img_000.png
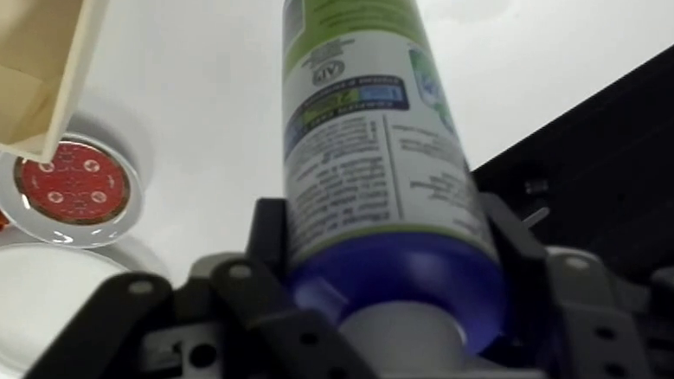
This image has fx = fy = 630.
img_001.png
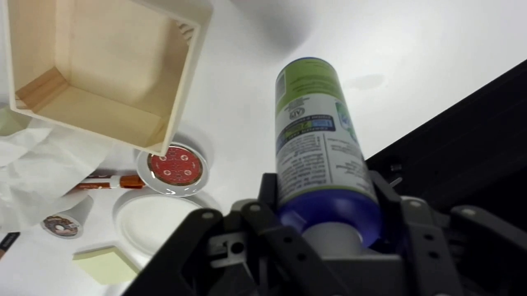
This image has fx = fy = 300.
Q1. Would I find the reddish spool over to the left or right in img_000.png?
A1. left

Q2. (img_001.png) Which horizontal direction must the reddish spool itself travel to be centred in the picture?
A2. right

